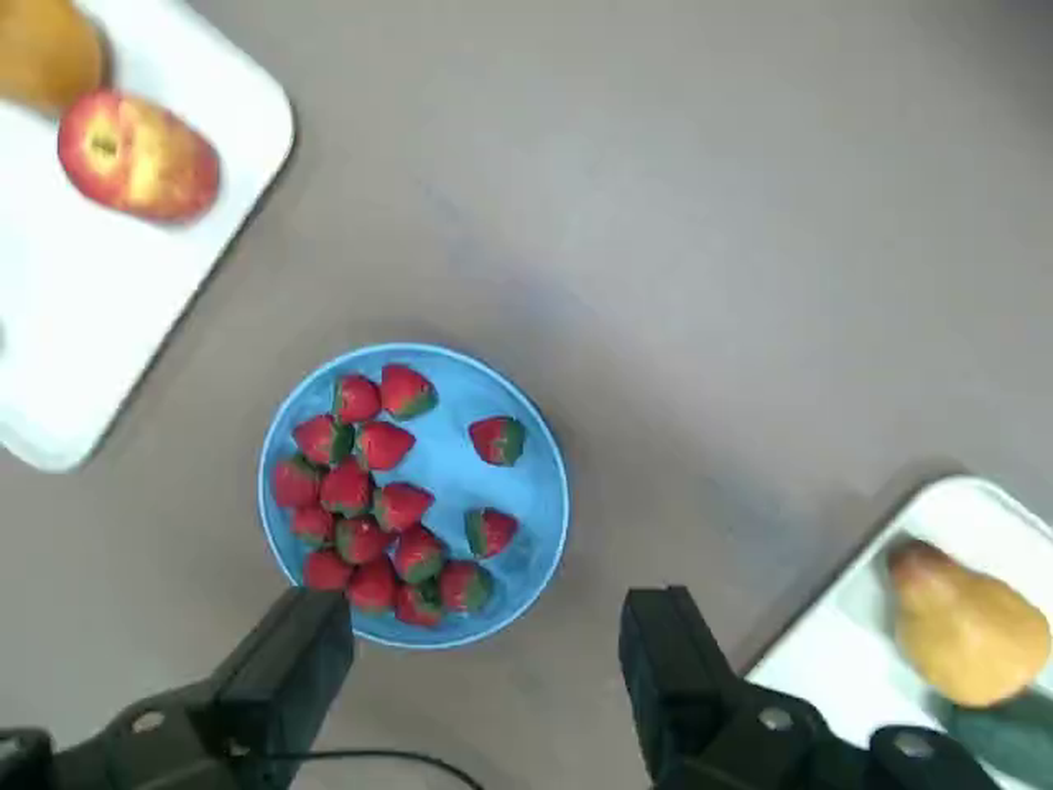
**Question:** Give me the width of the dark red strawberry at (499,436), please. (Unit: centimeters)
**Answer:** 3.1 cm.

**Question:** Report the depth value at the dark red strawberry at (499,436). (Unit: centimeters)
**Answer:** 37.4 cm.

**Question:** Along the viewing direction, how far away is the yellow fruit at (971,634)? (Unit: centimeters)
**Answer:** 34.1 cm.

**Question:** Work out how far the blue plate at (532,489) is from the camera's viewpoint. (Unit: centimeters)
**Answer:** 40.6 cm.

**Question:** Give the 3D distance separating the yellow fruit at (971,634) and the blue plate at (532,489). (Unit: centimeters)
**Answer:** 25.6 cm.

